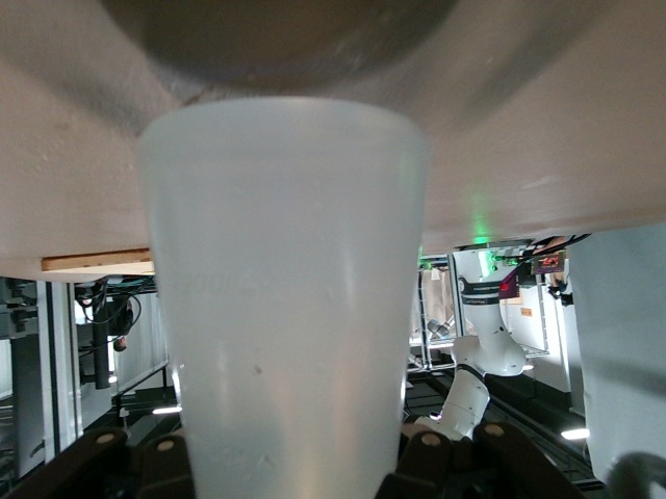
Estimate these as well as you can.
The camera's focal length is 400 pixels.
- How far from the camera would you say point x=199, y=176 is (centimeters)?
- 9 centimeters from the camera.
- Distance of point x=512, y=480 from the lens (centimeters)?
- That's 10 centimeters.
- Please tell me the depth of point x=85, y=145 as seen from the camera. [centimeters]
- The camera is 15 centimeters from point x=85, y=145.
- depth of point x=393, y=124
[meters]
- 0.10 meters.
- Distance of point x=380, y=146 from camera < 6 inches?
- Yes
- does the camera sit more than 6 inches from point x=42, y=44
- No
